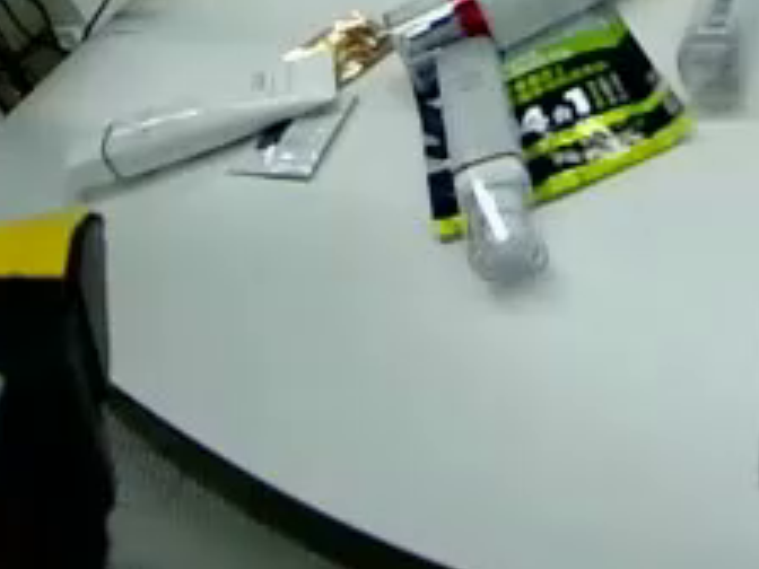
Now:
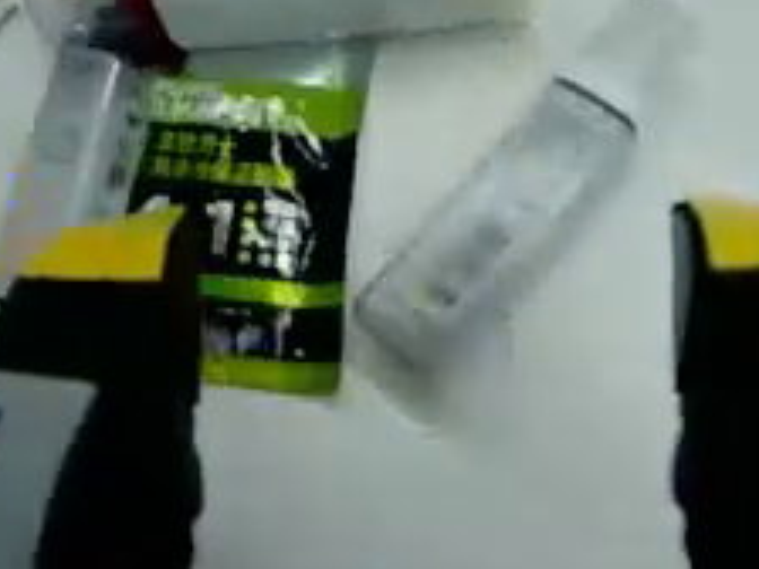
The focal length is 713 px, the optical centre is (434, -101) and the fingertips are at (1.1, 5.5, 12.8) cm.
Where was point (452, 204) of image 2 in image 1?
[698, 2]
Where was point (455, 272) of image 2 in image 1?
[717, 15]
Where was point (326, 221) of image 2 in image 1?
[634, 75]
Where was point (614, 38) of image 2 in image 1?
out of view
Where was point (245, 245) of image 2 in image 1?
[599, 98]
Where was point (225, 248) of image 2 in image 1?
[588, 105]
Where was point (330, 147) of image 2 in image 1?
[616, 43]
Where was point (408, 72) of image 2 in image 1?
[635, 5]
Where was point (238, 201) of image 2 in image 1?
[582, 85]
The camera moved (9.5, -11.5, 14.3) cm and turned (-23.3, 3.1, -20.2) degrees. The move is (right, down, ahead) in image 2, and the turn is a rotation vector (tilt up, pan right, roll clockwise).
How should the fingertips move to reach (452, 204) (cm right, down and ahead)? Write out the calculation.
In image 1: (698, 2)
Lens distortion: large, but it mostly cancels out here
Corrected for the turn = (698, 2) rotated by (23.3, -3.1, 20.2) degrees = (655, -208)
Shift in y = -208 - 204 = -412 px
Pixels from centre = -208 - (-101) = -107 px
Depth = (focal length * move down - pixels from centre * move ahead) / shift = (713 * (-11.5) - (-107) * 14.3) / (-412) = (-8199.5 - (-1530.1)) / (-412) = -6669.4 / (-412) = 16.2 cm
Right of the camera ≈ 0.4 cm
Down from the camera ≈ 7.4 cm
From the fingertips = (right, down, depth) - fingertips = (0.4, 7.4, 16.2) - (1.1, 5.5, 12.8) = (-0.7, 1.9, 3.4) cm
Would closing now pinch that exact spot? no
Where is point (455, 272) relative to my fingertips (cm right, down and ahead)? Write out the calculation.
In image 1: (717, 15)
Lens distortion: large, but it mostly cancels out here
Corrected for the turn = (717, 15) rotated by (23.3, -3.1, 20.2) degrees = (666, -190)
Shift in y = -190 - 272 = -462 px
Pixels from centre = -190 - (-101) = -89 px
Depth = (focal length * move down - pixels from centre * move ahead) / shift = (713 * (-11.5) - (-89) * 14.3) / (-462) = (-8199.5 - (-1272.7)) / (-462) = -6926.8 / (-462) = 15.0 cm
Right of the camera ≈ 0.5 cm
Down from the camera ≈ 8.7 cm
From the fingertips = (right, down, depth) - fingertips = (0.5, 8.7, 15.0) - (1.1, 5.5, 12.8) = (-0.6, 3.2, 2.2) cm
Would closing now pinch that exact spot? no
